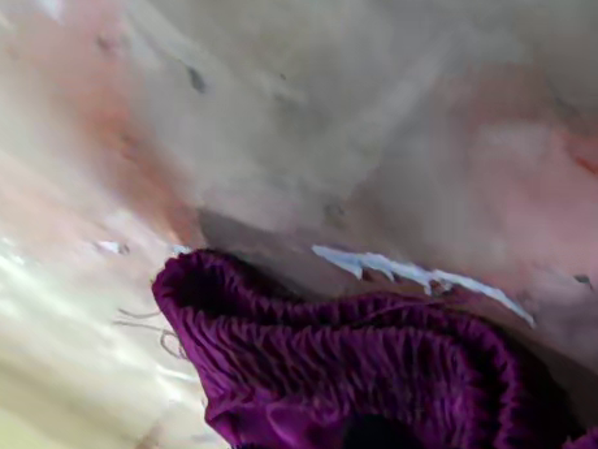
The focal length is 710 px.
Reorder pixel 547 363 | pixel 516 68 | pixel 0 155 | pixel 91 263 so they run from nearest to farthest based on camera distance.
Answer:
pixel 516 68 < pixel 547 363 < pixel 0 155 < pixel 91 263

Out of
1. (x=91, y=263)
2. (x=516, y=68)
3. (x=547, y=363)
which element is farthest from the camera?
(x=91, y=263)

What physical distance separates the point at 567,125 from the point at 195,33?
51mm

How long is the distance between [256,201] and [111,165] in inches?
1.24

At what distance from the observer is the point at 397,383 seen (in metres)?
0.126

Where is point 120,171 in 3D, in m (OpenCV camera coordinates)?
(-0.033, -0.010, 0.141)

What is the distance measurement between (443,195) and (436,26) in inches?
1.17

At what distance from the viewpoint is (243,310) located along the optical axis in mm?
145

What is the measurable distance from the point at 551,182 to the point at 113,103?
0.236 feet

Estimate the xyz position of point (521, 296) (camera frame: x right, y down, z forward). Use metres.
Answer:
(0.038, 0.012, 0.117)

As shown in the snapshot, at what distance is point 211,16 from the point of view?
0.321 feet

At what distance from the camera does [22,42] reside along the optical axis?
12.1 cm

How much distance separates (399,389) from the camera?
0.126 metres

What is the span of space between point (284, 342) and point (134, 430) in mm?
235

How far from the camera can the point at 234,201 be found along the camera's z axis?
132mm

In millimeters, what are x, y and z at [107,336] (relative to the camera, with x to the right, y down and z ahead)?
(-61, 37, 234)

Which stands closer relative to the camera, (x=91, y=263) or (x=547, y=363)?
(x=547, y=363)

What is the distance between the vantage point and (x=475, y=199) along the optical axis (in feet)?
0.340

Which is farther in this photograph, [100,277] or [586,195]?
[100,277]

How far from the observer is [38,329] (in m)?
0.262

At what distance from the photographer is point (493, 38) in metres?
0.081
